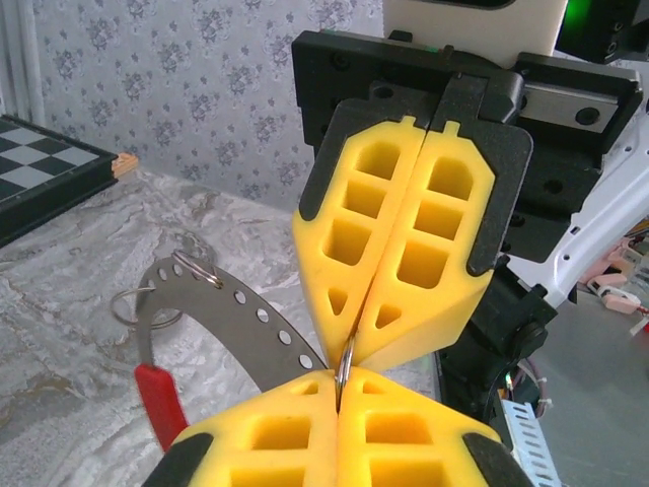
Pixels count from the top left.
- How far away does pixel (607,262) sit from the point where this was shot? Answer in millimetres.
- 746 millimetres, roughly.
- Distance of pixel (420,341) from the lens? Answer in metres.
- Its depth is about 0.096 metres.
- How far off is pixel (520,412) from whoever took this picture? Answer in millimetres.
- 459 millimetres from the camera.
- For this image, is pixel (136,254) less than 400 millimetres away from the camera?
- no
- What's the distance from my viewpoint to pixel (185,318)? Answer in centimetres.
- Approximately 42.4 centimetres.
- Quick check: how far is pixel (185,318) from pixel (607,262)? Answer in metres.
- About 0.756 metres, straight-line.
